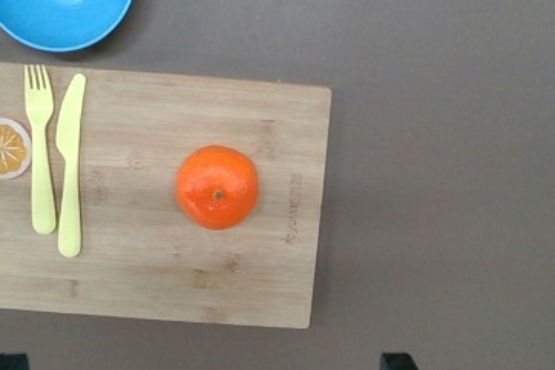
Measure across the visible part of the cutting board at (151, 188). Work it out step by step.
Actual size ≈ 23.6 cm
Edge pixels: (141, 317), (160, 74)
Apparent size = sqrt((160 - 141)^2 + (317 - 74)^2) = 244 px
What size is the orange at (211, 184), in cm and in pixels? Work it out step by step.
Actual size ≈ 7.2 cm
Edge pixels: (179, 168), (254, 205)
Apparent size = sqrt((254 - 179)^2 + (205 - 168)^2) = 84 px
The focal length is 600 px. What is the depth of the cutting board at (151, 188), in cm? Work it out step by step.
Depth = focal length * actual size / apparent size = 600 * 23.6 / 244 = 58.0 cm
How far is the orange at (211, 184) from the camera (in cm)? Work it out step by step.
Depth = focal length * actual size / apparent size = 600 * 7.2 / 84 = 51.4 cm
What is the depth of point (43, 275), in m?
0.57
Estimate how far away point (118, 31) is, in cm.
55.6
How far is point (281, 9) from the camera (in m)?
0.56
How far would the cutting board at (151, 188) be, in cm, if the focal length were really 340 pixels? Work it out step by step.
Depth = focal length * actual size / apparent size = 340 * 23.6 / 244 = 32.9 cm
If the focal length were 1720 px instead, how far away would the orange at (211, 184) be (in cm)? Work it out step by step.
Depth = focal length * actual size / apparent size = 1720 * 7.2 / 84 = 147.4 cm
